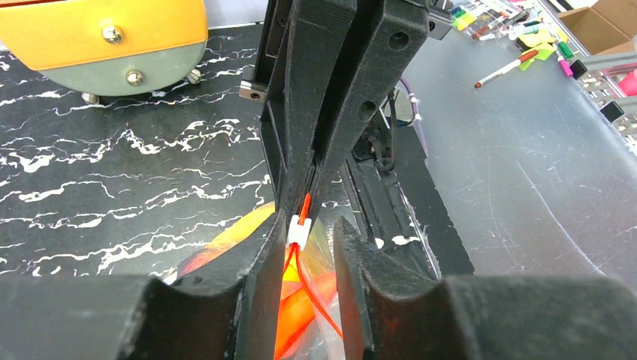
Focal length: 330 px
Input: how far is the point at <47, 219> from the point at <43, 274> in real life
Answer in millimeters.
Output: roughly 73 mm
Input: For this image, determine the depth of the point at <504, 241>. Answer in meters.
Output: Roughly 0.456 m from the viewpoint.
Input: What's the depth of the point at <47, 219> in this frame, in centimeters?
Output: It's roughly 41.0 cm from the lens.
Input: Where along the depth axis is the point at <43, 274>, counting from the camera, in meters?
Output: Roughly 0.379 m.
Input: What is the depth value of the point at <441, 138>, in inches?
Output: 20.9 in from the camera.
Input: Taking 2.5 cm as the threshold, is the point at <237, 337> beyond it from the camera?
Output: Yes.
